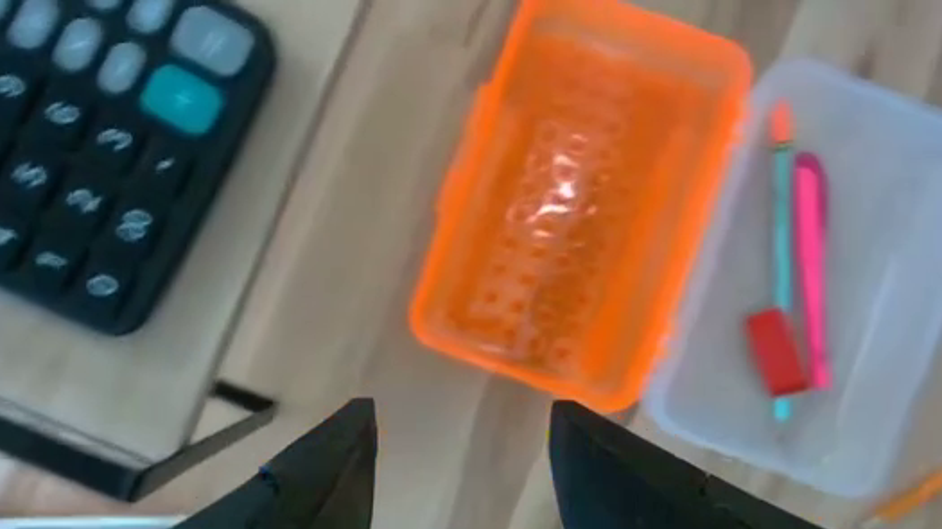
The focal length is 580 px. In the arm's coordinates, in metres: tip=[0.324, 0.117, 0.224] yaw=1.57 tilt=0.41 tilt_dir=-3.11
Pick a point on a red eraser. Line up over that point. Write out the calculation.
Red eraser: at (776, 350)
Spot straight below the gripper: (445, 385)
Offset right in the picture ~ 0.192 m
Offset up in the picture ~ 0.019 m
Picture right, in the arm's axes = (cos(yaw), sin(yaw)) = (cos(1.57), sin(1.57)) = (0.001, 1.000)
Picture up, in the arm's axes = (-sin(yaw), cos(yaw)) = (-1.000, 0.001)
Move = offset right * picture right + offset up * picture up = 0.192 * (0.001, 1.000) + 0.019 * (-1.000, 0.001) = (-0.019, 0.192) m
New position = tip + move = (0.324, 0.117) + (-0.019, 0.192) = (0.305, 0.309) m
Distance to move = sqrt((-0.019)**2 + 0.192**2) = 0.193 m
Lined up to begin with (within 0.02 m)? 0.193 >= 0.02, so no
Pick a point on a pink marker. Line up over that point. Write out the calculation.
Pink marker: at (813, 251)
Spot straight below the gripper: (445, 385)
Offset right in the picture ~ 0.215 m
Offset up in the picture ~ 0.077 m
Picture right, in the arm's axes = (cos(yaw), sin(yaw)) = (cos(1.57), sin(1.57)) = (0.001, 1.000)
Picture up, in the arm's axes = (-sin(yaw), cos(yaw)) = (-1.000, 0.001)
Move = offset right * picture right + offset up * picture up = 0.215 * (0.001, 1.000) + 0.077 * (-1.000, 0.001) = (-0.077, 0.215) m
New position = tip + move = (0.324, 0.117) + (-0.077, 0.215) = (0.247, 0.332) m
Distance to move = sqrt((-0.077)**2 + 0.215**2) = 0.228 m
Lined up to begin with (within 0.02 m)? 0.228 >= 0.02, so no
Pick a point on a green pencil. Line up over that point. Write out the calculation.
Green pencil: at (779, 214)
Spot straight below the gripper: (445, 385)
Offset right in the picture ~ 0.200 m
Offset up in the picture ~ 0.101 m
Picture right, in the arm's axes = (cos(yaw), sin(yaw)) = (cos(1.57), sin(1.57)) = (0.001, 1.000)
Picture up, in the arm's axes = (-sin(yaw), cos(yaw)) = (-1.000, 0.001)
Move = offset right * picture right + offset up * picture up = 0.200 * (0.001, 1.000) + 0.101 * (-1.000, 0.001) = (-0.101, 0.200) m
New position = tip + move = (0.324, 0.117) + (-0.101, 0.200) = (0.223, 0.317) m
Distance to move = sqrt((-0.101)**2 + 0.200**2) = 0.224 m
Lined up to begin with (within 0.02 m)? 0.224 >= 0.02, so no
